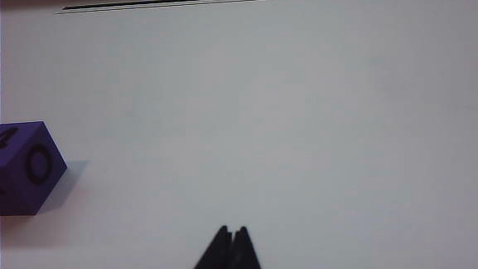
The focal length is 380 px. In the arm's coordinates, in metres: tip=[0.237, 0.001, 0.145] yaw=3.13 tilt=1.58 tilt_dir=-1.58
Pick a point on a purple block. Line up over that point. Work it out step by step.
Purple block: at (26, 168)
Where the gripper would land: below the picture
Error right in the picture ≈ -0.182 m
Error up in the picture ≈ 0.142 m
Picture right, in the arm's axes = (cos(yaw), sin(yaw)) = (cos(3.13), sin(3.13)) = (-1.000, 0.012)
Picture up, in the arm's axes = (-sin(yaw), cos(yaw)) = (-0.012, -1.000)
Move = error right · picture right + error up · picture up = -0.182 · (-1.000, 0.012) + 0.142 · (-0.012, -1.000) = (0.180, -0.144) m
Goal = tip + move = (0.237, 0.001) + (0.180, -0.144) = (0.417, -0.143) m
Length of the move = √(0.180² + (-0.144)²) = 0.231 m
Lined up to begin with (within 0.02 m)? 0.231 ≥ 0.02, so no
